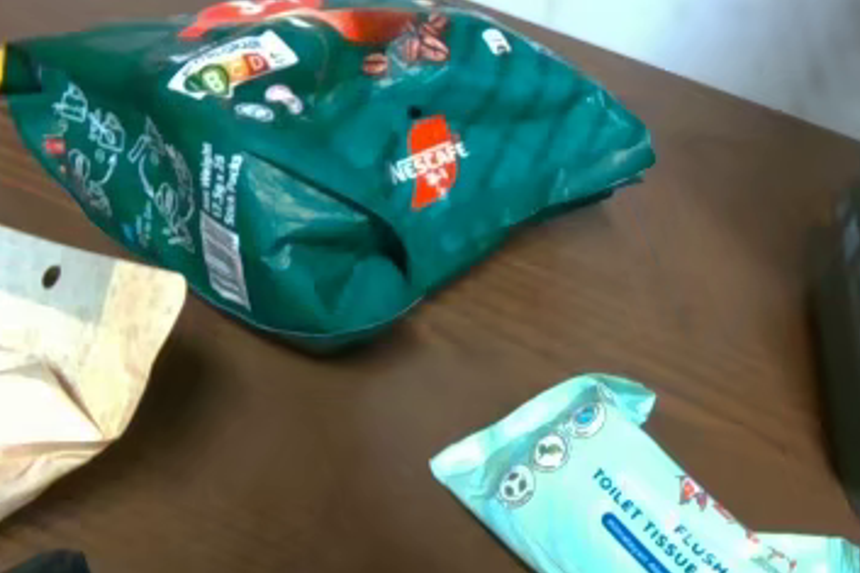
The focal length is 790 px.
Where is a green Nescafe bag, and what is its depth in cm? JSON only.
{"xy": [310, 142], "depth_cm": 27.5}
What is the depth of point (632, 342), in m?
0.358
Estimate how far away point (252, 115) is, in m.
0.260
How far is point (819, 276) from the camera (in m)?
0.423
